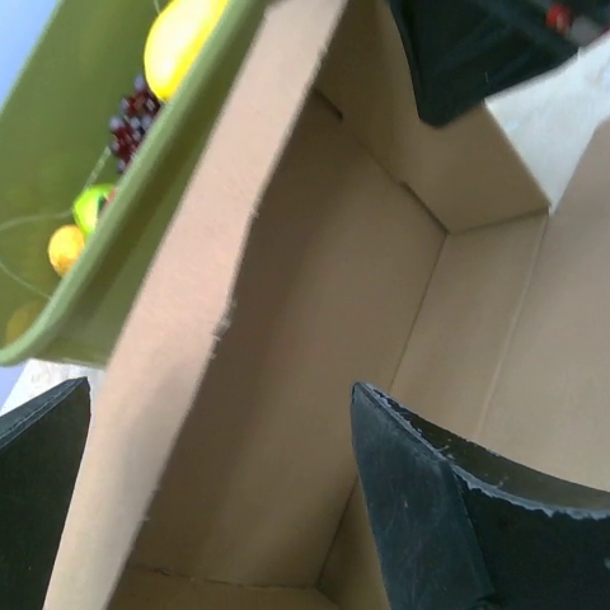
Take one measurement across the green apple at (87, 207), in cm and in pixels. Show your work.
Actual size ≈ 4.2 cm
Edges: (79, 227), (98, 185)
Apparent size = sqrt((98 - 79)^2 + (227 - 185)^2) = 46 px
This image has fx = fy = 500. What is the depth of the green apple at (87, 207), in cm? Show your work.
Distance from the camera = focal length * actual size / apparent size = 500 * 4.2 / 46 = 45.7 cm
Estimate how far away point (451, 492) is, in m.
0.078
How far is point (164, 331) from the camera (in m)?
0.182
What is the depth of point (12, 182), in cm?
48.6
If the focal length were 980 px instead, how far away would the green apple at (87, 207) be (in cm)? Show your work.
Distance from the camera = focal length * actual size / apparent size = 980 * 4.2 / 46 = 89.5 cm
